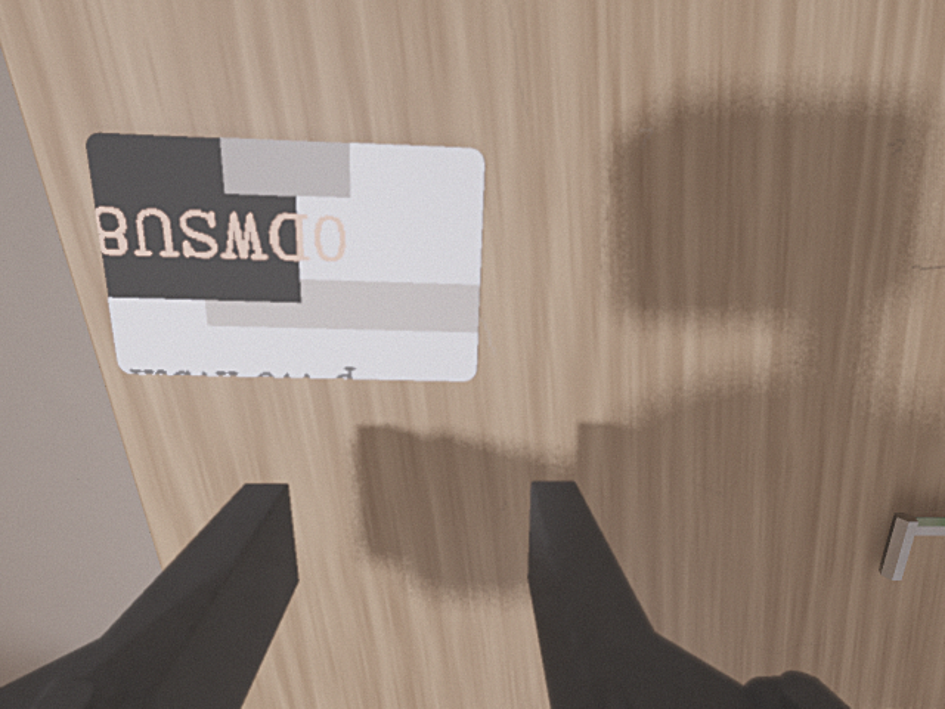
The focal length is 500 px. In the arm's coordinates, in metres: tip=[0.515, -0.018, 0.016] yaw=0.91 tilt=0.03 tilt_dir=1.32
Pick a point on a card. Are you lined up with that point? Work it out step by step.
Card: pixel (290, 256)
Where the gripper would land: (423, 447)
Offset right in the picture ≈ -0.029 m
Offset up in the picture ≈ 0.049 m
Picture right, in the arm's axes = (cos(yaw), sin(yaw)) = (cos(0.91), sin(0.91)) = (0.614, 0.790)
Picture up, in the arm's axes = (-sin(yaw), cos(yaw)) = (-0.790, 0.614)
Move = offset right · picture right + offset up · picture up = -0.029 · (0.614, 0.790) + 0.049 · (-0.790, 0.614) = (-0.057, 0.007) m
New position = tip + move = (0.515, -0.018) + (-0.057, 0.007) = (0.458, -0.011) m
Distance to move = √((-0.057)² + 0.007²) = 0.057 m
Lined up (within 0.02 m)? 0.057 ≥ 0.02, so no
